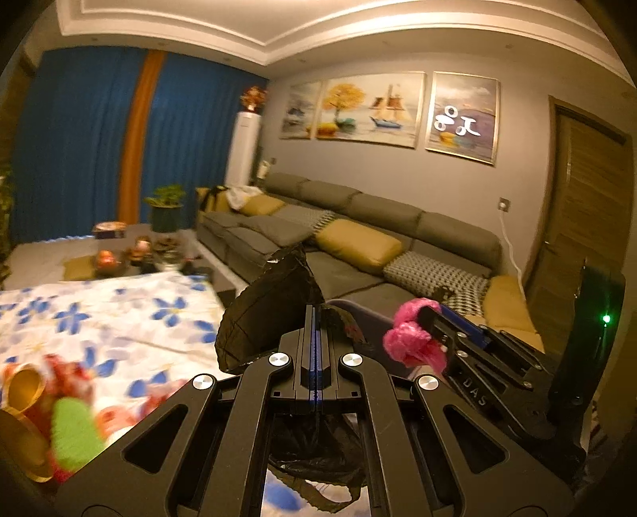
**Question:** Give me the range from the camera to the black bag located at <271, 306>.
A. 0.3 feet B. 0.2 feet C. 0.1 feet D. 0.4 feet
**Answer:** D.

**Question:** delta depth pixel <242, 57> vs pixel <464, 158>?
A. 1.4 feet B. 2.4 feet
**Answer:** B.

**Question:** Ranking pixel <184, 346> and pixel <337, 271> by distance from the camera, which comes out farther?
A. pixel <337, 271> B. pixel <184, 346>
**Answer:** A.

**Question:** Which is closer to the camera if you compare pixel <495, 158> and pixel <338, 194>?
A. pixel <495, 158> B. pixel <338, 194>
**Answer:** A.

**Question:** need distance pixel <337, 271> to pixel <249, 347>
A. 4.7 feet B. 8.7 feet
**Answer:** A.

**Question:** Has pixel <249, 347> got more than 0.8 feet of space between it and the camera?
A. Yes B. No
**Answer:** B.

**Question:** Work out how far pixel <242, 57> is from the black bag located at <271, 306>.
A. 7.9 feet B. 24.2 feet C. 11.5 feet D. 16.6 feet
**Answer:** C.

